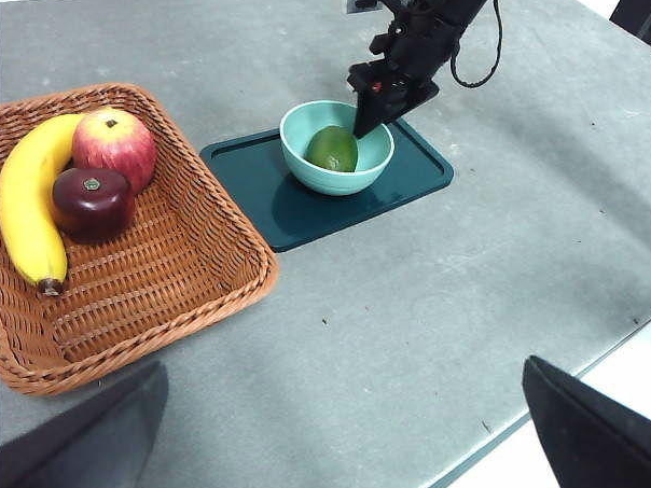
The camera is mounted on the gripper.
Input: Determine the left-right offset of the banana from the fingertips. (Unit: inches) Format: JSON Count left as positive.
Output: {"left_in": 10.2}
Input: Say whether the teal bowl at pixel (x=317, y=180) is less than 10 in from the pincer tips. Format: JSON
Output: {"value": false}
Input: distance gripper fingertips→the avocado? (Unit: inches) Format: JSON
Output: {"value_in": 15.9}
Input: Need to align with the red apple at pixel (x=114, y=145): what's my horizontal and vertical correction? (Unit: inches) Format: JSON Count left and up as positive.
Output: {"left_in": 7.8, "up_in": 0.5}
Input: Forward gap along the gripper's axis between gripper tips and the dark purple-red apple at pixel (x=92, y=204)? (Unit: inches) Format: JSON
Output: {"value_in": 10.6}
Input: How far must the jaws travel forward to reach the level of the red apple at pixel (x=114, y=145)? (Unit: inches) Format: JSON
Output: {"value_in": 12.5}
